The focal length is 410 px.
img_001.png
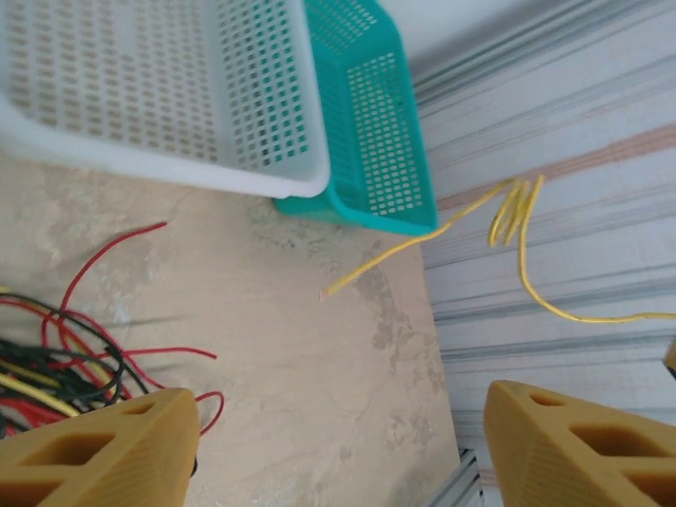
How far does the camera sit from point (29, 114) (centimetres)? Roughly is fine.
Along the camera's viewing axis, point (29, 114) is 29cm out.

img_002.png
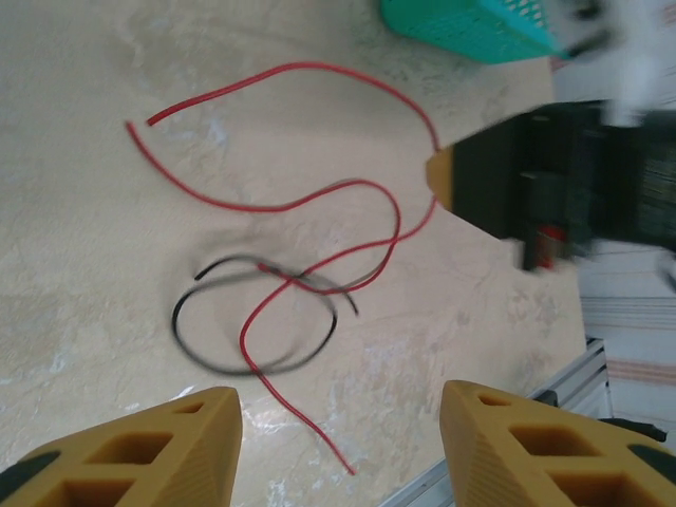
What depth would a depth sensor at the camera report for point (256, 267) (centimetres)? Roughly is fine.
The z-distance from the camera to point (256, 267) is 28cm.

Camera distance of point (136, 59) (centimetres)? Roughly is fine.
Point (136, 59) lies at roughly 24cm from the camera.

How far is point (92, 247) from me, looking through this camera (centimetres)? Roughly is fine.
The camera is separated from point (92, 247) by 22cm.

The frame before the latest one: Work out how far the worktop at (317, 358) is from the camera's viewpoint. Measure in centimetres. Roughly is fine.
The depth of the worktop at (317, 358) is 48cm.

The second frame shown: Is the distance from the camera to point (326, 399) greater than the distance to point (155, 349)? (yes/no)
Yes

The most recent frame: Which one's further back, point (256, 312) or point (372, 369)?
As for point (256, 312) and point (372, 369), the farther away is point (372, 369).

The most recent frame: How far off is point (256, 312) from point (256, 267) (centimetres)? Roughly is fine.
distance from point (256, 267) to point (256, 312) is roughly 3cm

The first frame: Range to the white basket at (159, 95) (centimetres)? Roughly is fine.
The distance between the lens and the white basket at (159, 95) is 38cm.

